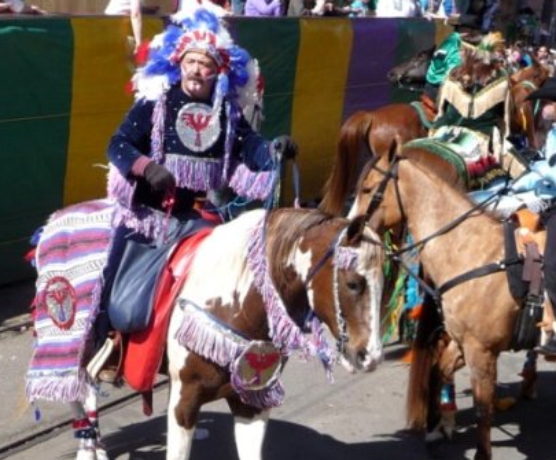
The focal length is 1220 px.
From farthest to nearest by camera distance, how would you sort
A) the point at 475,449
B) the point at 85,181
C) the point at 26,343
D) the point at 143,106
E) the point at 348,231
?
1. the point at 85,181
2. the point at 26,343
3. the point at 475,449
4. the point at 143,106
5. the point at 348,231

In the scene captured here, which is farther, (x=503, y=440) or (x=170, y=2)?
(x=170, y=2)

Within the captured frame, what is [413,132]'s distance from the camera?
419 inches

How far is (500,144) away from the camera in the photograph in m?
10.1

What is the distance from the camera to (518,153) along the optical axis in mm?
10151

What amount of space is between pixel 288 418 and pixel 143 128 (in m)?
2.65

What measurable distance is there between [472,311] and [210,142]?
6.36ft

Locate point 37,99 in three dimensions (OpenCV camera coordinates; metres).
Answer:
(-1.96, -1.06, 10.00)

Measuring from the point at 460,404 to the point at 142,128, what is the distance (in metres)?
3.55

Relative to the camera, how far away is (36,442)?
23.7 ft

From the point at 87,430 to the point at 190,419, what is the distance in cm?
105

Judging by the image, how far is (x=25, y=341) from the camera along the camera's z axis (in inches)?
354

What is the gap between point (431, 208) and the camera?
23.9 feet

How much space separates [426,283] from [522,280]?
60 centimetres

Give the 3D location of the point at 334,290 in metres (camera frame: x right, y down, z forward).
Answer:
(0.25, 0.26, 5.34)

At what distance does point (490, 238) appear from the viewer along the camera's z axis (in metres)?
7.16

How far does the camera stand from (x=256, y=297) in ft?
18.3

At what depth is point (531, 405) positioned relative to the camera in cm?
862

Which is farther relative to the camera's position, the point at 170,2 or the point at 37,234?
the point at 170,2

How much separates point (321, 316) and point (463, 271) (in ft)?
6.17

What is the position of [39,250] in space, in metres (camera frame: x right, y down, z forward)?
(-1.26, 0.11, 6.44)

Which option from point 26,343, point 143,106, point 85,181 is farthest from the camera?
point 85,181

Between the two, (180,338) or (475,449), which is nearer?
(180,338)
